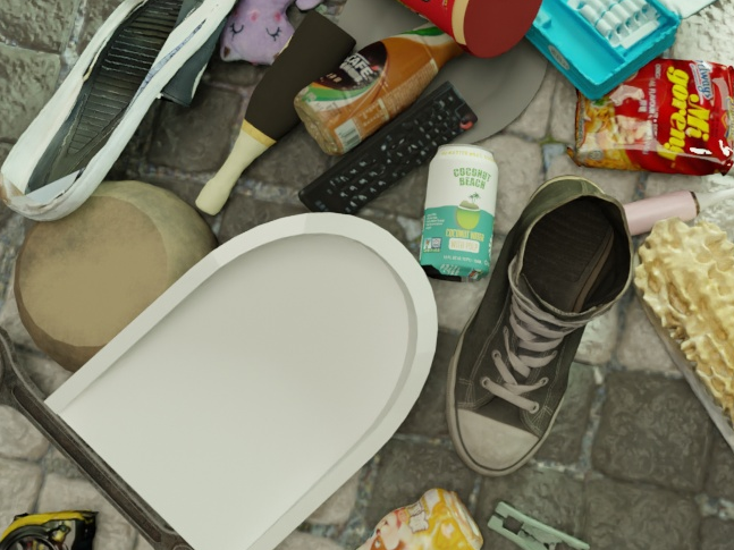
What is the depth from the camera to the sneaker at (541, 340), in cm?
74.4
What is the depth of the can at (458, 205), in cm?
81.1
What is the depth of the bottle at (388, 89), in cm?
82.4
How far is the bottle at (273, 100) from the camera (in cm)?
84.2
